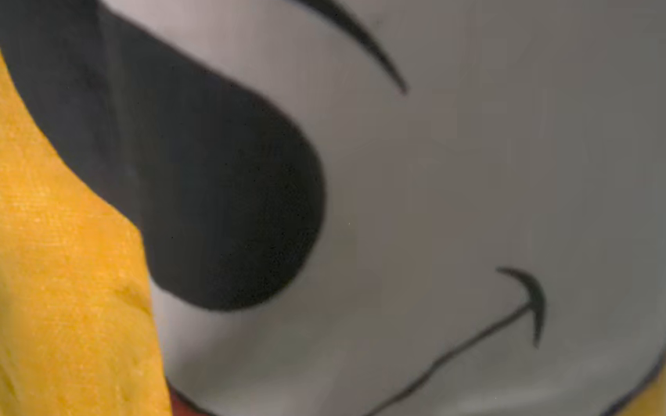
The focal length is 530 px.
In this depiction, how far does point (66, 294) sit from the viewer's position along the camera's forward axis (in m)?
0.149

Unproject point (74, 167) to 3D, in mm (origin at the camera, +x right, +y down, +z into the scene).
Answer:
(-69, -10, 130)

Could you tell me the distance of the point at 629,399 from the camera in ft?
0.432

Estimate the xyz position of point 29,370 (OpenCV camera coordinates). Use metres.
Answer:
(-0.104, 0.053, 0.164)

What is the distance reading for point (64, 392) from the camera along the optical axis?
164 millimetres

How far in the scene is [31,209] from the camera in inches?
5.51

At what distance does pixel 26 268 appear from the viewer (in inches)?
5.82

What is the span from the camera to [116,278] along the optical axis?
0.478ft

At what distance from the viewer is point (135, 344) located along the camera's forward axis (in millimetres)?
152

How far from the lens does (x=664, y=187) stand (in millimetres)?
123

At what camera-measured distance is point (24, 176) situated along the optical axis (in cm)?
13.7
